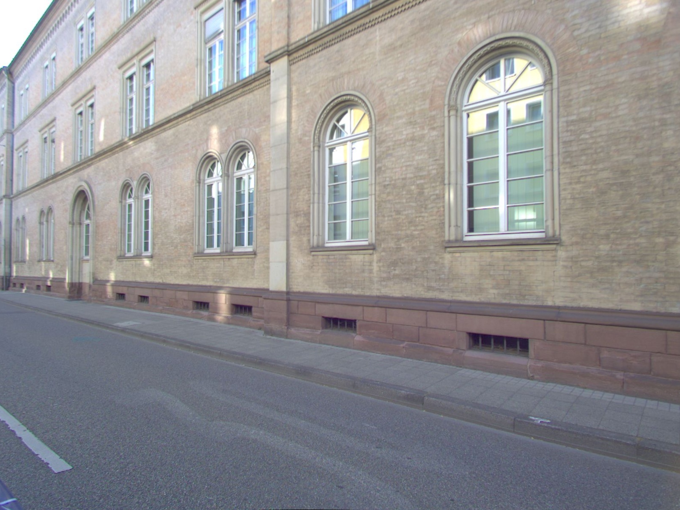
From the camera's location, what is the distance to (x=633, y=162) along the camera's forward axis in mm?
5191

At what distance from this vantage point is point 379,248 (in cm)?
737

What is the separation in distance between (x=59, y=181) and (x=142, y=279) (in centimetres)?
1025

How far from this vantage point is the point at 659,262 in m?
4.99

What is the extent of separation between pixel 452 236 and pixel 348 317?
2344mm

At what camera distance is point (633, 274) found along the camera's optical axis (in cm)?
513

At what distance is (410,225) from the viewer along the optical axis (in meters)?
6.98

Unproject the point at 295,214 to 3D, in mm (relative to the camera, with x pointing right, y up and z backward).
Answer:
(-938, 810, -8740)

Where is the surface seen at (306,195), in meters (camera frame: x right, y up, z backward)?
(-0.69, 1.18, -8.54)

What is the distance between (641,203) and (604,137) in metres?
0.89

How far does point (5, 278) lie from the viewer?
25.7m

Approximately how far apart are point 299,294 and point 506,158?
4495 millimetres

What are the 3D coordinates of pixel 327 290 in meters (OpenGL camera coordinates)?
(-0.24, -0.66, -8.10)

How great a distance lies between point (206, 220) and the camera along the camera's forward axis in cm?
1186

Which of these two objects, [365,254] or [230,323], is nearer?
[365,254]

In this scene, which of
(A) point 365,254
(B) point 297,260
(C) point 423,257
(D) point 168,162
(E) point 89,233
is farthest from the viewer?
(E) point 89,233

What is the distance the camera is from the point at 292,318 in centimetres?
860

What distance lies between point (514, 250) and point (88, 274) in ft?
60.3

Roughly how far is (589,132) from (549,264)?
1651 millimetres

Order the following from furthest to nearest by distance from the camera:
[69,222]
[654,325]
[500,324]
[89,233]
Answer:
1. [69,222]
2. [89,233]
3. [500,324]
4. [654,325]

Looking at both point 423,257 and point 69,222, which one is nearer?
point 423,257

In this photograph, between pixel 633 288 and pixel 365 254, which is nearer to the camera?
pixel 633 288

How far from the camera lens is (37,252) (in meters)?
22.2
